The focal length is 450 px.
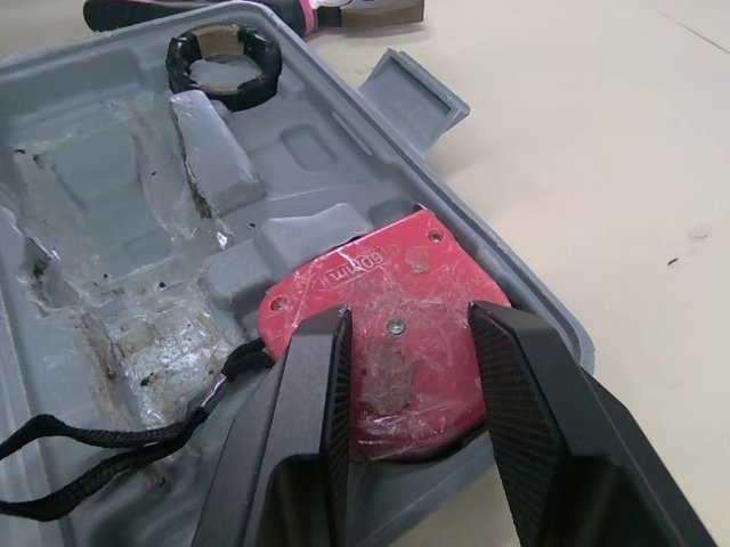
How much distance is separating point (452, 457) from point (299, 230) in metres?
0.069

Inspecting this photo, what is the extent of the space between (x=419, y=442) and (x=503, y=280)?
0.047 meters

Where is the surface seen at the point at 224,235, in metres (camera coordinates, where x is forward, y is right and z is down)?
(0.131, -0.041, -0.012)

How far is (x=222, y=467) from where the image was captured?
0.192 feet

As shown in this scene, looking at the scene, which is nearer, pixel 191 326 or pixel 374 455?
pixel 374 455

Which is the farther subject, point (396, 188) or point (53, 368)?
point (396, 188)

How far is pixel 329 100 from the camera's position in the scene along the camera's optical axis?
15.3 centimetres

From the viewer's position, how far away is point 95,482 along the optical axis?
8.5cm

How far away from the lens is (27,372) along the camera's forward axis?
0.104m

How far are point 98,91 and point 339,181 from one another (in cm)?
10.3

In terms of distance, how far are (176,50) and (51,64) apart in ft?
0.147

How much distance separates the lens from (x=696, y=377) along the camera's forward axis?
0.114m

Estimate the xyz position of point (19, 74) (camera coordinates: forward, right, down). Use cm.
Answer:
(15.9, -12.4, -7.3)

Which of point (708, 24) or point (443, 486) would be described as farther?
point (708, 24)

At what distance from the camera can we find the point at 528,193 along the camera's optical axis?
154 millimetres

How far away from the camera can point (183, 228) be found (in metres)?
0.134

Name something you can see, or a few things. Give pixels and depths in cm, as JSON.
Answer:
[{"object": "tape measure", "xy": [388, 275], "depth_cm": 11.4}]

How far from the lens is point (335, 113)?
0.151m
